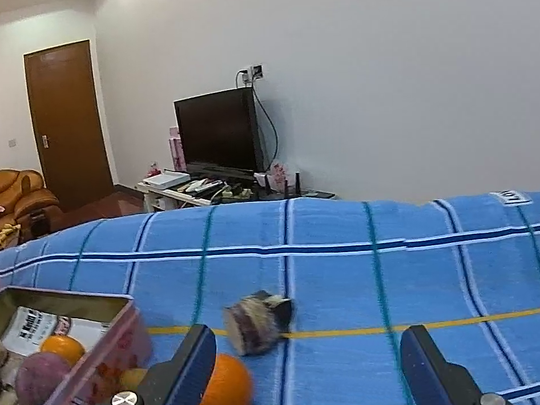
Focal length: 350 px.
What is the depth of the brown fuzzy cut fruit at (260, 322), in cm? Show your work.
True span ≈ 4.2 cm
Endpoints: (249, 295), (272, 348)
Span in the image = √((272 − 249)² + (348 − 295)²) = 58 px
Distance from the camera = focal length × true span / span in the image = 350 × 4.2 / 58 = 25.3 cm
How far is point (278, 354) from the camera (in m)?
0.242
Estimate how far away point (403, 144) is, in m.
1.303
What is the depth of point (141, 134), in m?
2.942
